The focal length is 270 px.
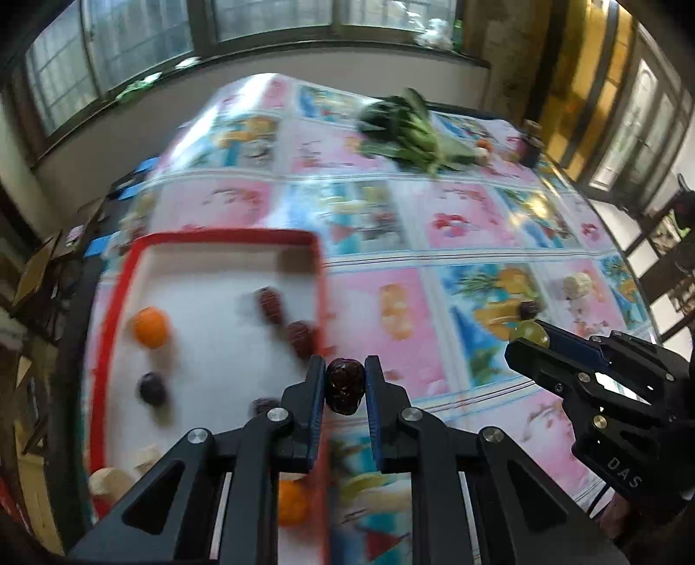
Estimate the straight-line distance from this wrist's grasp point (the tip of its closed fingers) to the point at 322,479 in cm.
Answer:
8.4

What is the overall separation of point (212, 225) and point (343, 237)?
5.92 inches

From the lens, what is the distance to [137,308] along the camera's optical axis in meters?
0.21

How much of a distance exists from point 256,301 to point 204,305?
51mm

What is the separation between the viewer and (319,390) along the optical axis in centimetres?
9.6

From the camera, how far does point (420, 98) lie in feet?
1.32

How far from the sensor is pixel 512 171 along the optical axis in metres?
0.38

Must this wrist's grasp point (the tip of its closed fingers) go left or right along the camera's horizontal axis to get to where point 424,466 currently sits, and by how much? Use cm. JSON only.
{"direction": "right", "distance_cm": 2.1}

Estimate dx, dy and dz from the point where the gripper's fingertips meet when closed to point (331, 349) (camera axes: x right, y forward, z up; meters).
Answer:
(-0.011, 0.084, -0.010)

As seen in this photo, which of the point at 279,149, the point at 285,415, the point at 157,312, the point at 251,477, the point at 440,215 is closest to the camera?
the point at 251,477

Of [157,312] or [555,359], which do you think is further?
[157,312]

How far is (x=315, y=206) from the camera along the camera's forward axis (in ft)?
0.99

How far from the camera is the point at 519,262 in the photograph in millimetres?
266

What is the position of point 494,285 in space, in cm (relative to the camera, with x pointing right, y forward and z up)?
(15.6, 24.9, 0.9)

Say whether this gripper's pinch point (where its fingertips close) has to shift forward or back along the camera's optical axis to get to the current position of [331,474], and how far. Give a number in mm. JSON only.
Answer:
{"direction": "forward", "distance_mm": 33}

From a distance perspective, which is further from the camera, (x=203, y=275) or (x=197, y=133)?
(x=197, y=133)

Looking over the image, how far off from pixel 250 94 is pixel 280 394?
1.569ft

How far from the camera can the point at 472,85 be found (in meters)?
0.96

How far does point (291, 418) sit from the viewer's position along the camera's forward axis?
3.09 inches

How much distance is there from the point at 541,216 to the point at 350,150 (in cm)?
31.3

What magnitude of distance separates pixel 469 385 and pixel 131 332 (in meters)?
0.32

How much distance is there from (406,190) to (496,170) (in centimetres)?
20.6

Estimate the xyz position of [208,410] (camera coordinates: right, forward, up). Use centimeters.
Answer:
(-10.7, 17.8, -9.2)

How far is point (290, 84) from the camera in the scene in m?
0.40

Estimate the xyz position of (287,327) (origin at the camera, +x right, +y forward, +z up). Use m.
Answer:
(-0.047, 0.219, -0.028)

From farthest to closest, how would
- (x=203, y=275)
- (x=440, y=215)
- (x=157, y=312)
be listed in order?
(x=440, y=215) → (x=203, y=275) → (x=157, y=312)

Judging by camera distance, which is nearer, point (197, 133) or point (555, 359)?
point (555, 359)
